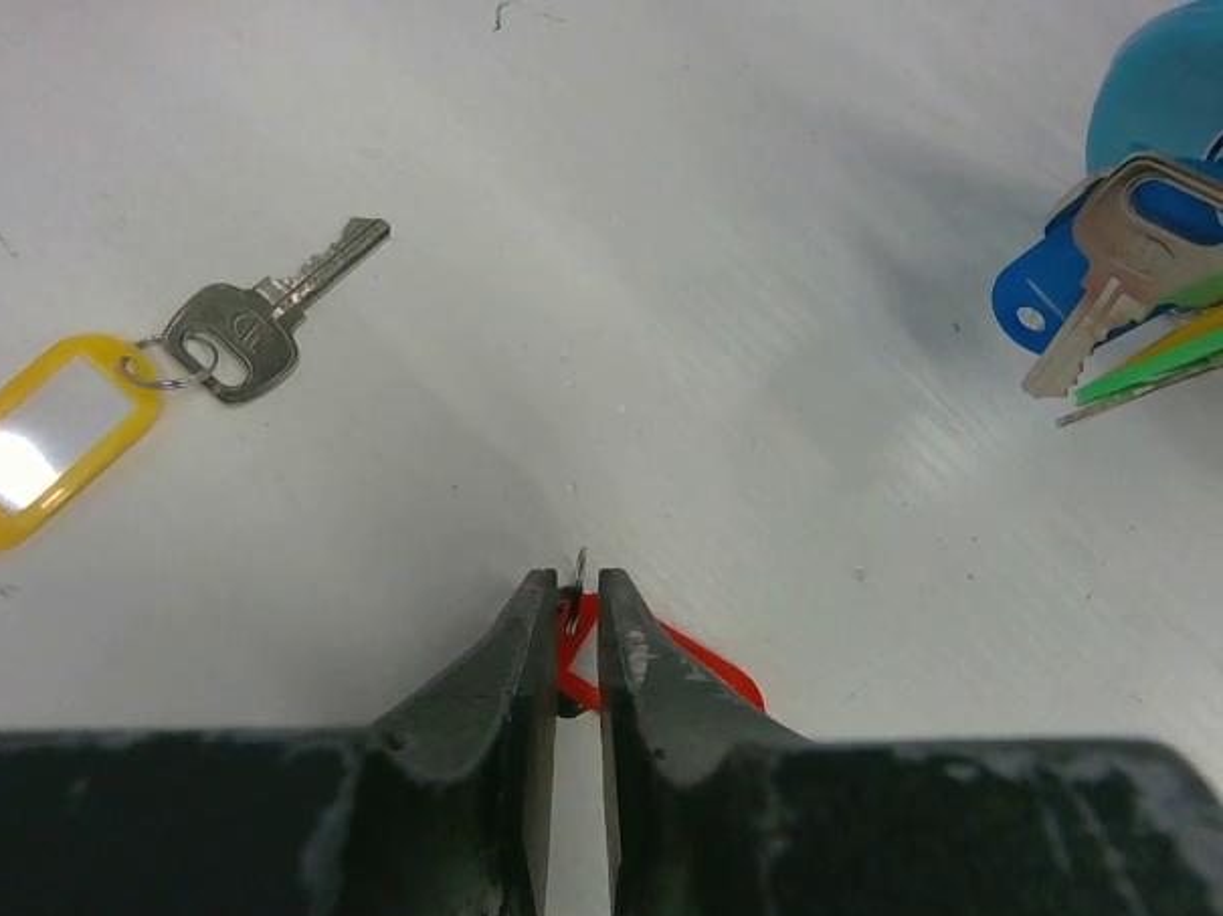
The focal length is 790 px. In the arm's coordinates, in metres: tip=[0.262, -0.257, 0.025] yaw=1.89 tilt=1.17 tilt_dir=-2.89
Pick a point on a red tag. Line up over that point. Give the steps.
Red tag: pixel (573, 686)
Spot straight below the gripper: (568, 593)
Offset right in the image ≈ 0.000 m
Offset up in the image ≈ -0.018 m
Image right, in the arm's axes = (cos(yaw), sin(yaw)) = (cos(1.89), sin(1.89)) = (-0.314, 0.949)
Image up, in the arm's axes = (-sin(yaw), cos(yaw)) = (-0.949, -0.314)
Move = offset right × image right + offset up × image up = 0.000 × (-0.314, 0.949) + (-0.018) × (-0.949, -0.314) = (0.017, 0.006) m
New position = tip + move = (0.262, -0.257) + (0.017, 0.006) = (0.279, -0.251) m
Length of the move = √(0.017² + 0.006²) = 0.018 m
Already lined up (within 0.02 m)? 0.018 < 0.02, so yes
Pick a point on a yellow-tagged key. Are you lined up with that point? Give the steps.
Yellow-tagged key: pixel (71, 413)
Spot straight below the gripper: (568, 593)
Offset right in the image ≈ -0.096 m
Offset up in the image ≈ 0.033 m
Image right, in the arm's axes = (cos(yaw), sin(yaw)) = (cos(1.89), sin(1.89)) = (-0.314, 0.949)
Image up, in the arm's axes = (-sin(yaw), cos(yaw)) = (-0.949, -0.314)
Move = offset right × image right + offset up × image up = -0.096 × (-0.314, 0.949) + 0.033 × (-0.949, -0.314) = (-0.001, -0.101) m
New position = tip + move = (0.262, -0.257) + (-0.001, -0.101) = (0.261, -0.358) m
Length of the move = √((-0.001)² + (-0.101)²) = 0.101 m
Lined up (within 0.02 m)? 0.101 ≥ 0.02, so no
